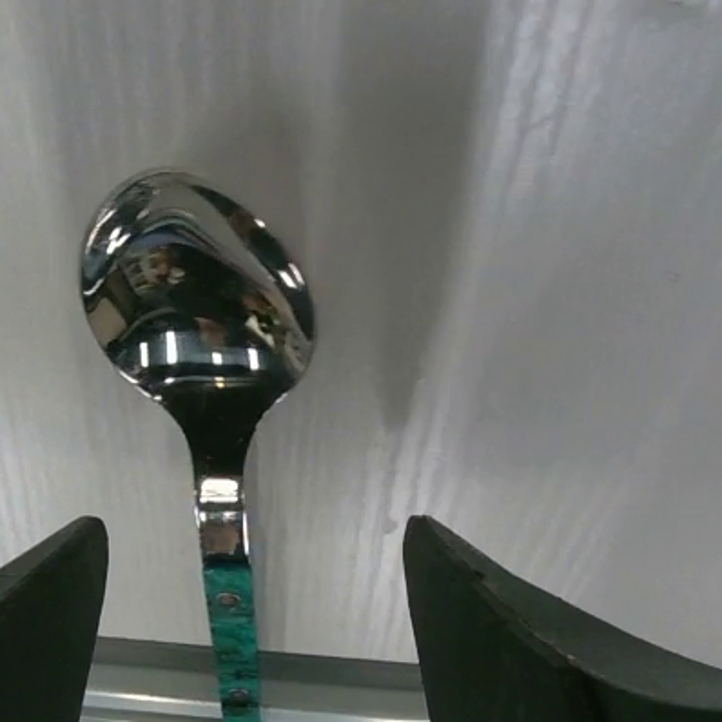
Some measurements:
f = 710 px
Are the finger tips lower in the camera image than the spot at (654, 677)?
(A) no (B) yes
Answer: (A) no
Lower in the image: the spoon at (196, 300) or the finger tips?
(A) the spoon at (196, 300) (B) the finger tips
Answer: (B) the finger tips
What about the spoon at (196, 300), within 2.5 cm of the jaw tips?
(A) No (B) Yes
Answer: (A) No
